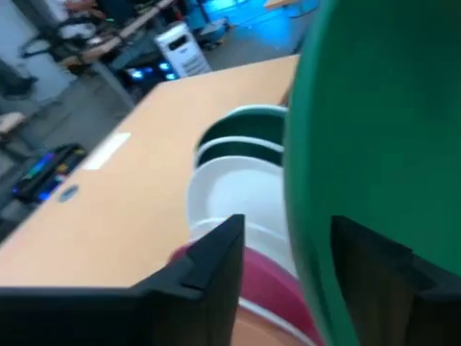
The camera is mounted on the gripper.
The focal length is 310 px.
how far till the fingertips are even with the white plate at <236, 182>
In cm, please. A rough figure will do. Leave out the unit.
25
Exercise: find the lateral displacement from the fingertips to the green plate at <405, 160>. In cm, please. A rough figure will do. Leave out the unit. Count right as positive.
7
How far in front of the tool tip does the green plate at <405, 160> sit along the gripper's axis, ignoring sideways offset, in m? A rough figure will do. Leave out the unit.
0.07
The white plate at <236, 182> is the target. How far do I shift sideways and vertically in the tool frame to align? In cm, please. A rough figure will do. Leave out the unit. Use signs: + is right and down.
-4, 8
